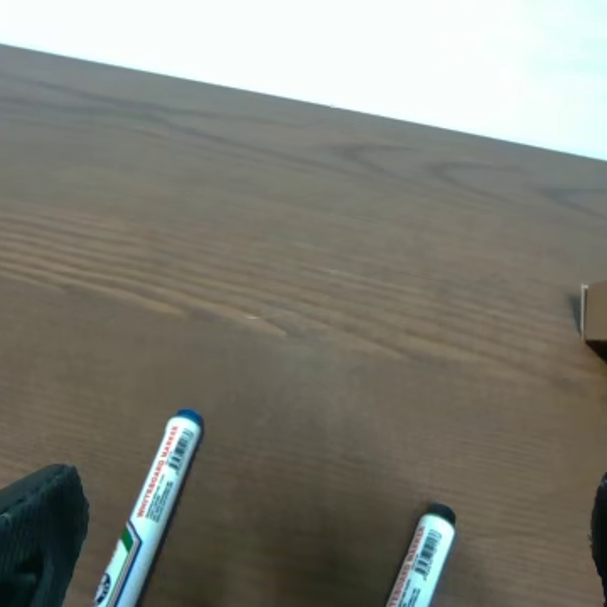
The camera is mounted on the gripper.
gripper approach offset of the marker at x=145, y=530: 0.083 meters
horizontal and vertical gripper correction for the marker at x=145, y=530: left 0.074 meters, down 0.103 meters
